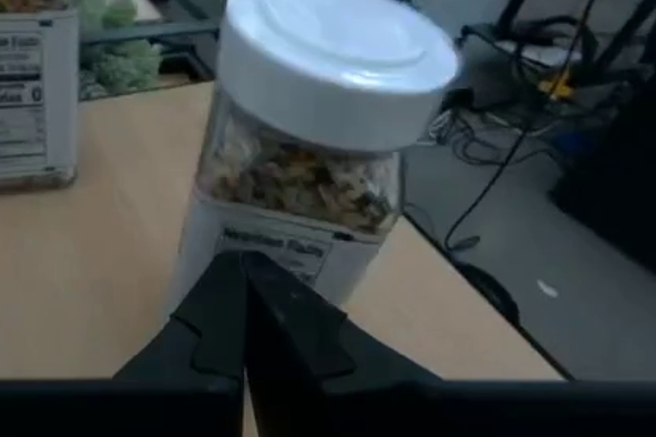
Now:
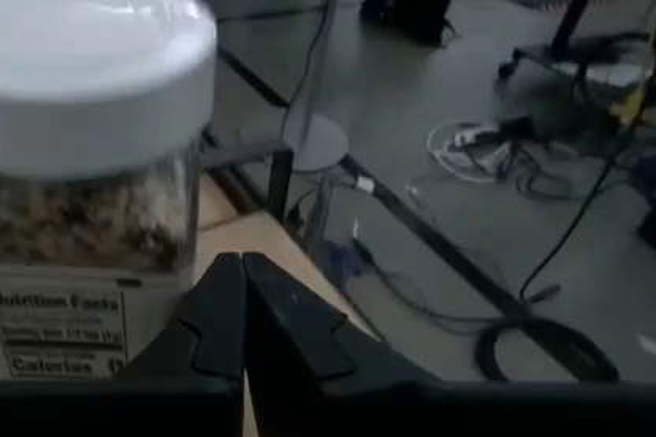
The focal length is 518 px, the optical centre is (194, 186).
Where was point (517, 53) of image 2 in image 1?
[466, 29]
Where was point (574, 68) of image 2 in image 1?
[513, 47]
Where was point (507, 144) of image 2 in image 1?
[448, 112]
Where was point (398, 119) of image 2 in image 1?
hidden
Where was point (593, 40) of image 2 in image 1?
[532, 22]
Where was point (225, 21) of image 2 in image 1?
out of view
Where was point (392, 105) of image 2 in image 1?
hidden
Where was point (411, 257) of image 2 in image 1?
hidden
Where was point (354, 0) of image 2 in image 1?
out of view
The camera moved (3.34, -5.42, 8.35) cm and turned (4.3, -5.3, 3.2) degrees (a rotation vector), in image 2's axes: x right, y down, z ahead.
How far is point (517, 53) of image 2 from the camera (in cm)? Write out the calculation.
In image 1: (466, 29)
Lens distortion: small
Without the rotation = (466, 29) rotated by (-4.3, 5.3, -3.2) degrees = (515, 47)
Parallax in y = 47 - 53 = -6 px, too small to triangulate
Depth by eye ~ 232.7 cm
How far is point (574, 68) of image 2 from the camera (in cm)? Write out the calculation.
In image 1: (513, 47)
Lens distortion: small
Without the rotation = (513, 47) rotated by (-4.3, 5.3, -3.2) degrees = (568, 61)
Parallax in y = 61 - 68 = -7 px, too small to triangulate
Depth by eye ~ 212.2 cm
